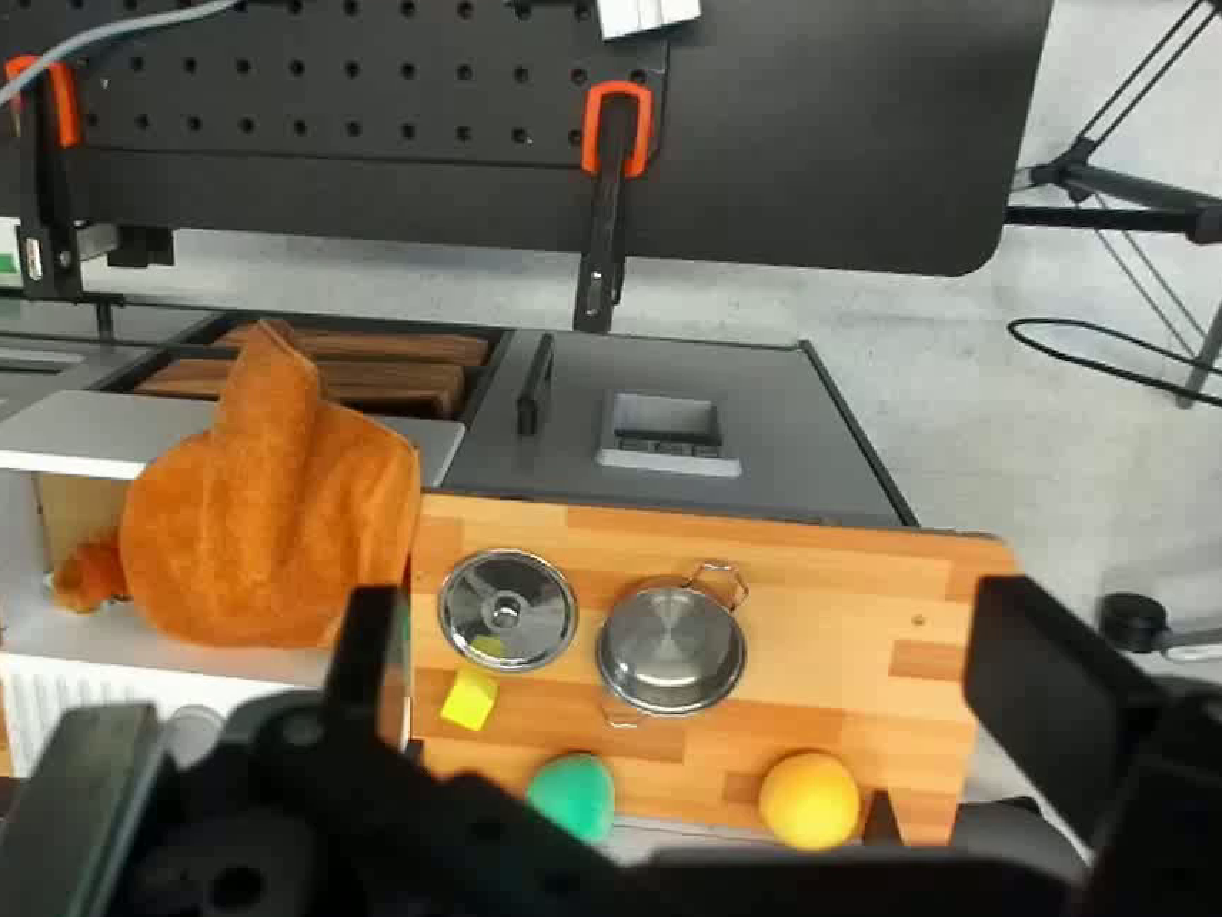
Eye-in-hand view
width of the silver lid @ (x=526, y=637)? Reply in plain English.
A gripper closing on the silver lid @ (x=526, y=637) needs an opening of about 98 mm.
Report the depth value at the silver lid @ (x=526, y=637). Reply in plain English.
The silver lid @ (x=526, y=637) has a depth from the camera of 739 mm.
